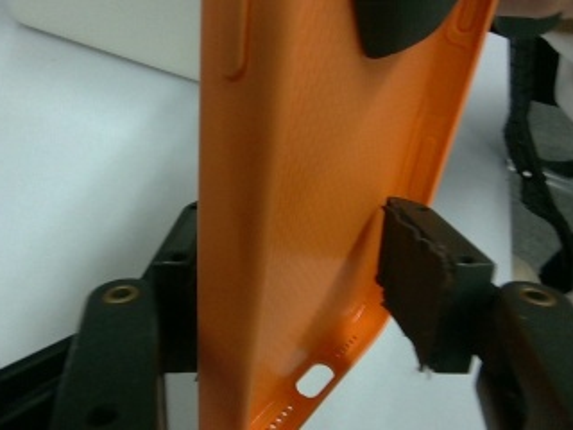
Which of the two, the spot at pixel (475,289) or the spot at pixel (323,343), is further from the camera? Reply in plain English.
It's the spot at pixel (323,343).
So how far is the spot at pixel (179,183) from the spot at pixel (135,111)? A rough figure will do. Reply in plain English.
Straight line: 3 in.
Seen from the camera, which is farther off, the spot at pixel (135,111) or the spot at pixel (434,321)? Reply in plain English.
The spot at pixel (135,111) is further.
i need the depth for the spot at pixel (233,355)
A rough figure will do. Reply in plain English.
3 in or so.
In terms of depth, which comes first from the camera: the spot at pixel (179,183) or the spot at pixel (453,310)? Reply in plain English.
The spot at pixel (453,310) is nearer.
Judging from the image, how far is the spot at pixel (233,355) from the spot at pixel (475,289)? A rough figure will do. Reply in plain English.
Estimated: 2 in.
